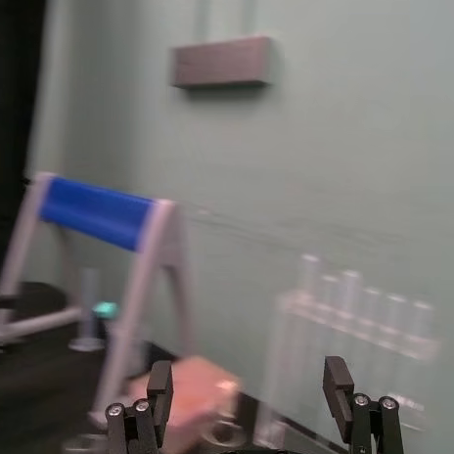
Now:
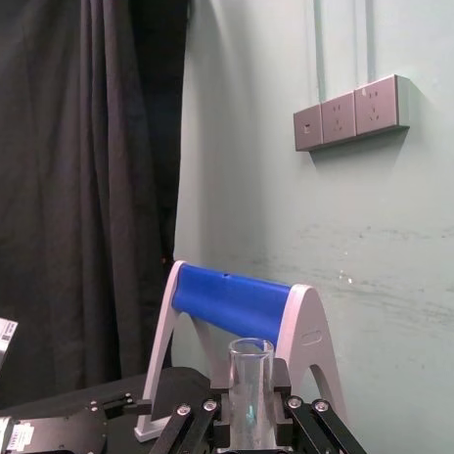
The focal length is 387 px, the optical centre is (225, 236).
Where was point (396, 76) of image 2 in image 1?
[267, 38]
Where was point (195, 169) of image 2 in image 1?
[62, 83]
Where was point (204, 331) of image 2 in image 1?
[69, 242]
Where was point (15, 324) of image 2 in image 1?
out of view
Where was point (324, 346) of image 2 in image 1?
[182, 252]
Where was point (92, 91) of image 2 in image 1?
out of view
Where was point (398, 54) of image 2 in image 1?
[272, 16]
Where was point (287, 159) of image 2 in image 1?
[163, 92]
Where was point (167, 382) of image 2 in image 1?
[22, 293]
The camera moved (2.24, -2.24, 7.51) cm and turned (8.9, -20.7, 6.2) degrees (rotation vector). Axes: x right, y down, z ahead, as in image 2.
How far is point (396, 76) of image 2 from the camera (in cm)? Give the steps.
In image 1: (267, 38)
Lens distortion: small
Without the rotation = (267, 38) rotated by (-8.9, 20.7, -6.2) degrees = (392, 83)
Parallax in y = 83 - 76 = 7 px, too small to triangulate
Estimated depth ≈ 65.1 cm
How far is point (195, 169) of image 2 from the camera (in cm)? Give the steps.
In image 1: (62, 83)
Lens distortion: small
Without the rotation = (62, 83) rotated by (-8.9, 20.7, -6.2) degrees = (204, 168)
Parallax in x = 204 - 195 = 9 px, too small to triangulate
Estimated depth ≈ 139.1 cm
